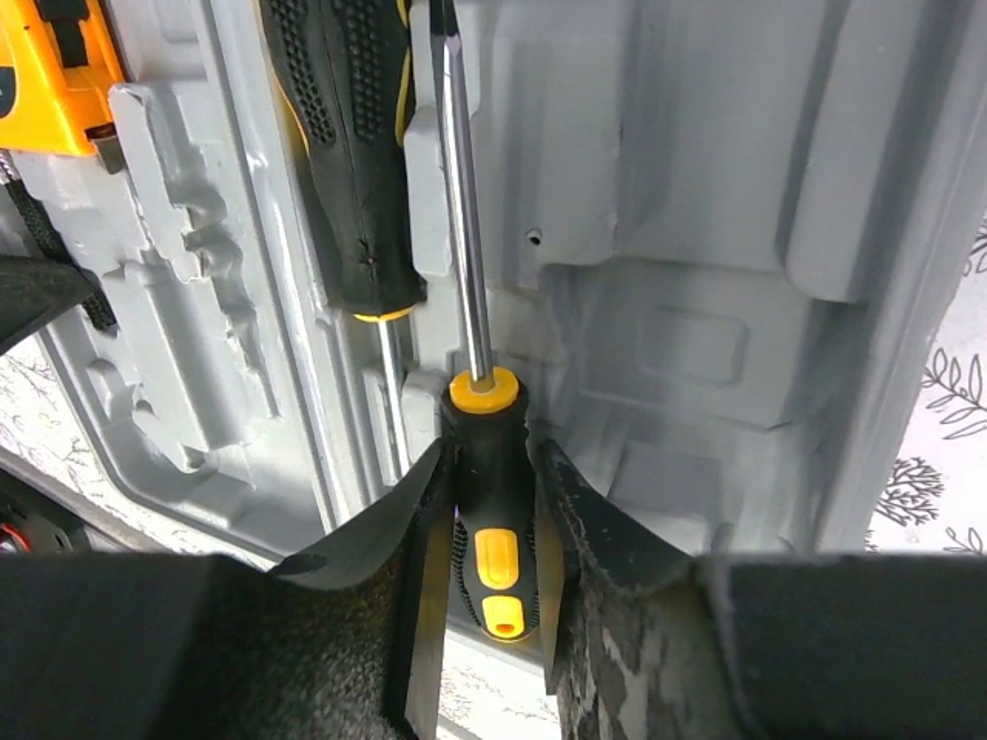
Swinging the camera right or left: which one points it more away from the tape measure? Answer: right
If every pixel's x were replaced by width minus x, which side would the tape measure land on, right or left? Answer: right
